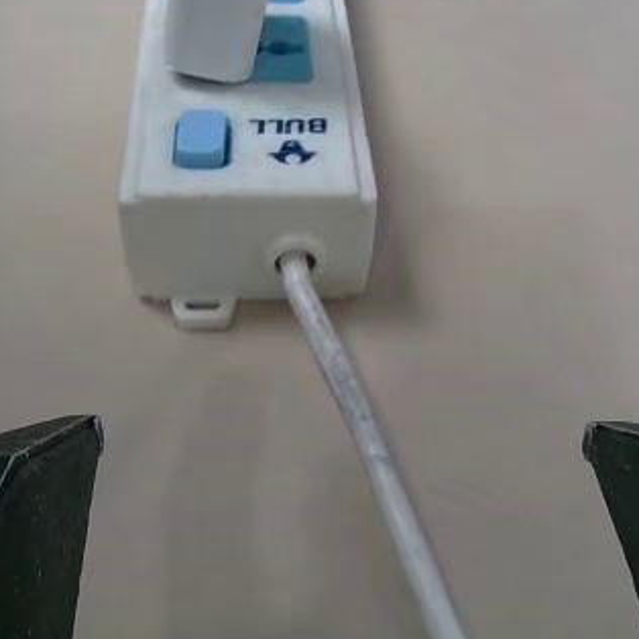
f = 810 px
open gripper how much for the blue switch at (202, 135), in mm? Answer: About 12 mm.
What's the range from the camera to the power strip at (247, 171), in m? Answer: About 0.175 m.
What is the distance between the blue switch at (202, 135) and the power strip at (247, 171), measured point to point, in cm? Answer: About 1.3 cm.
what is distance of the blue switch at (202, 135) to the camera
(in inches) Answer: About 7.0 in.
